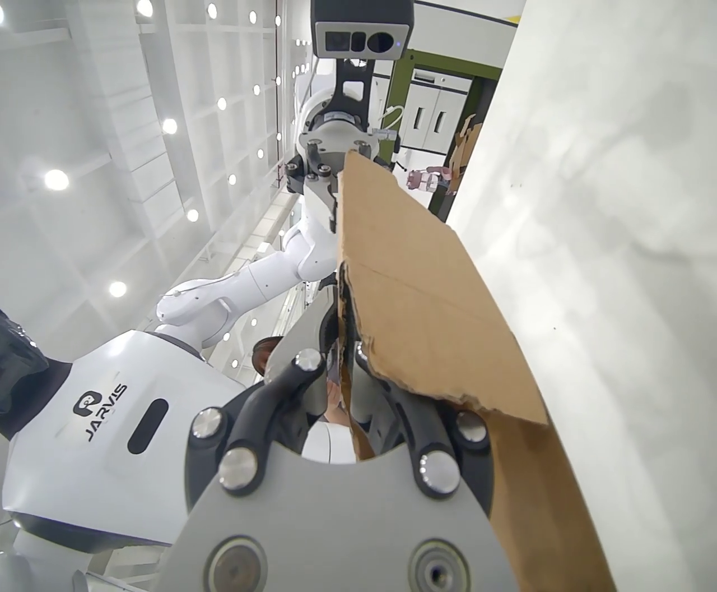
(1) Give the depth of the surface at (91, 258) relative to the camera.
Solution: That's 3.68 m.
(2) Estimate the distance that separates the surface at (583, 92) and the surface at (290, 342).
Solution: Best guess: 0.37 m.
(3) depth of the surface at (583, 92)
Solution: 0.24 m, roughly.
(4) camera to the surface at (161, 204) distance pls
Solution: 4.45 m from the camera.
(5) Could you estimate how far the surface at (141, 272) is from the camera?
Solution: It's roughly 4.28 m from the lens.
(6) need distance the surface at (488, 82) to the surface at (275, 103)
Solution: Straight line: 7.22 m.
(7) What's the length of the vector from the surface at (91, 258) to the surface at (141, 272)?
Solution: 0.70 m or so.
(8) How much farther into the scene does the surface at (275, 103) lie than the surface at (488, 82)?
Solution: It's 5.69 m deeper.
